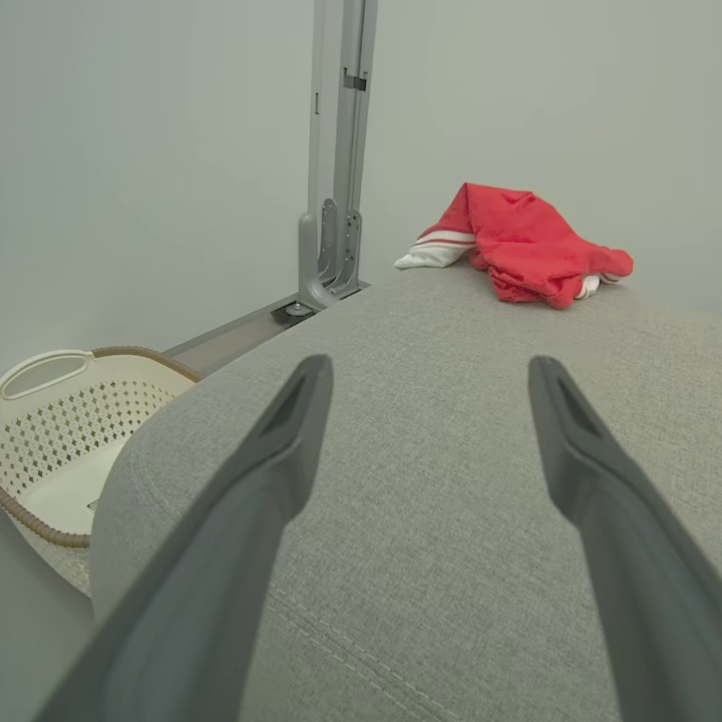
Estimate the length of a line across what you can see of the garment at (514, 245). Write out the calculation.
True size ≈ 20.9 cm
Endpoints: (438, 222), (619, 278)
Size in pixels = √((619 − 438)² + (278 − 222)²) = 189 px
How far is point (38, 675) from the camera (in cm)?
44.5
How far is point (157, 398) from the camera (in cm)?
68.3
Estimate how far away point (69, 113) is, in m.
0.543
